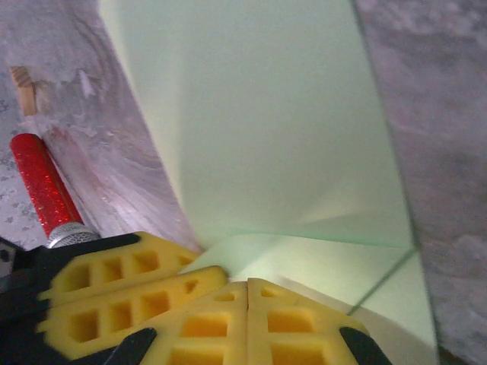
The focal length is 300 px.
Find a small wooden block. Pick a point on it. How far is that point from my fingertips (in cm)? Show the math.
Where the fingertips would meet: at (247, 295), depth ≈ 9.3 cm
Small wooden block: at (26, 89), depth ≈ 33.7 cm
Ahead = object depth - fingertip depth = 33.7 - 9.3 = 24.4 cm
Right of the fingertips ≈ -25.1 cm
Down from the fingertips ≈ -14.3 cm
Straight-line distance = √(ahead² + right² + down²) = √(24.4² + (-25.1)² + (-14.3)²) = 37.8 cm
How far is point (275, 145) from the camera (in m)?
0.083
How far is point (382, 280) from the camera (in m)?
0.070
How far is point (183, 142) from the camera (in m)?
0.121
